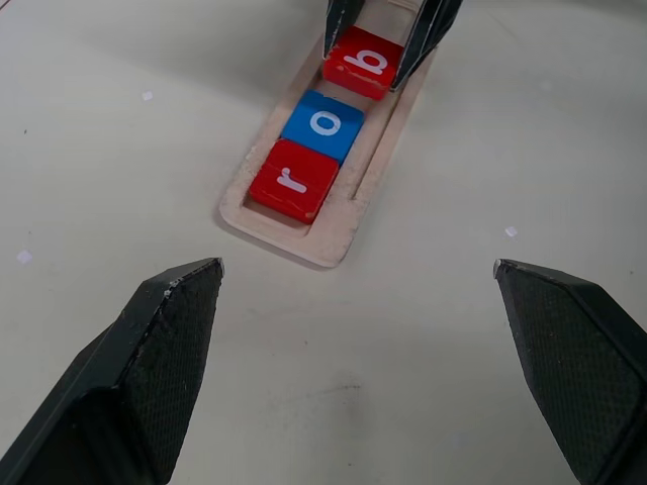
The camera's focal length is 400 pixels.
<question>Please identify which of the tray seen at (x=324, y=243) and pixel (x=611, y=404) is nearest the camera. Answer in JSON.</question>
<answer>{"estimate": "pixel (x=611, y=404)"}</answer>
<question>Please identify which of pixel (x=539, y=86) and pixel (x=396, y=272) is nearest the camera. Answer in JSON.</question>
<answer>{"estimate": "pixel (x=396, y=272)"}</answer>
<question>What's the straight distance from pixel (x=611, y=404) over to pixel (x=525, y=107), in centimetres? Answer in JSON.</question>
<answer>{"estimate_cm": 17.4}</answer>
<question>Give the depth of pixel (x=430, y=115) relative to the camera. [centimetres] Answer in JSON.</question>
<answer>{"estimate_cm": 19.1}</answer>
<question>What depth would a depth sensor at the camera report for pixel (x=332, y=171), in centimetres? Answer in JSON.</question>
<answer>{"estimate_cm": 17.3}</answer>
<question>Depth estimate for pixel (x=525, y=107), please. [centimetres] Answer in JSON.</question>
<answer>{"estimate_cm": 19.7}</answer>
